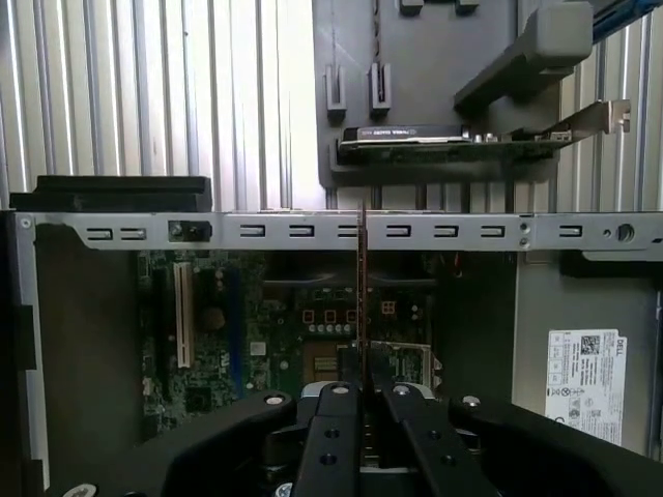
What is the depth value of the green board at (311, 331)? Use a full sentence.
Seen from the camera, the green board at (311, 331) lies at a depth of 35.2 cm.
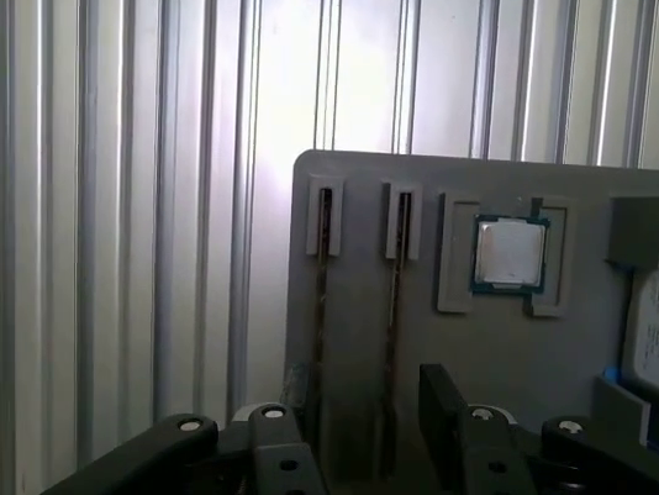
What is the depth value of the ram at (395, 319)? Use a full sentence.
Seen from the camera, the ram at (395, 319) lies at a depth of 24.1 cm.
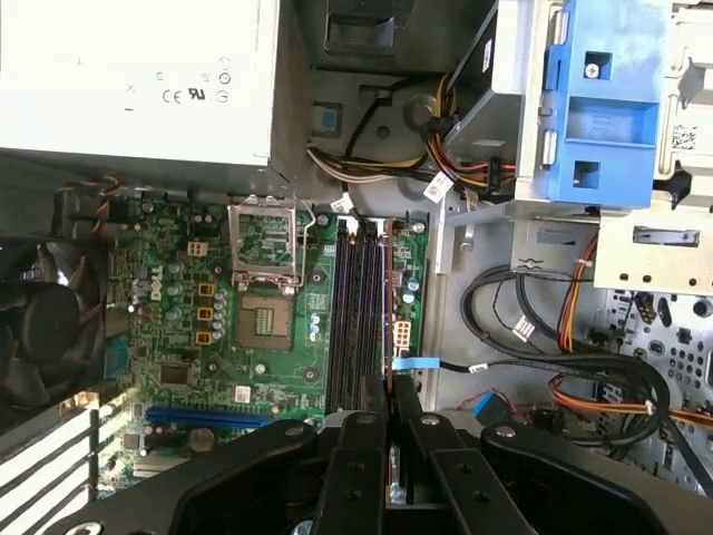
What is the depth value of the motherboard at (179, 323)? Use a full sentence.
Seen from the camera, the motherboard at (179, 323) lies at a depth of 33.6 cm.
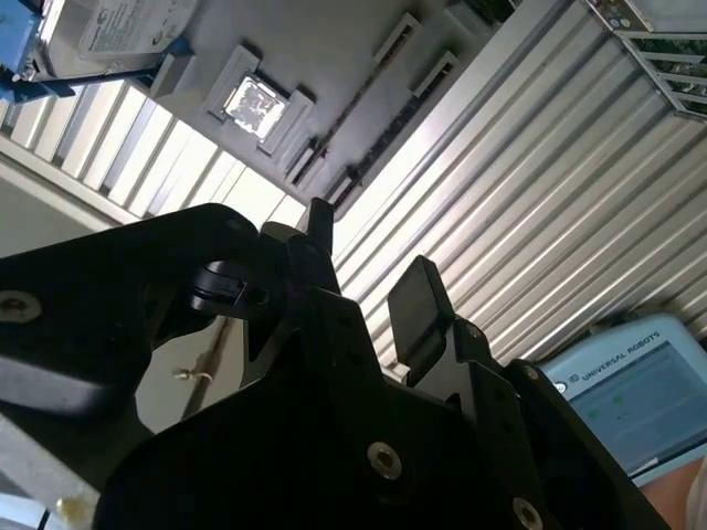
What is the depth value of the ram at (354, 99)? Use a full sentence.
Seen from the camera, the ram at (354, 99) lies at a depth of 31.9 cm.
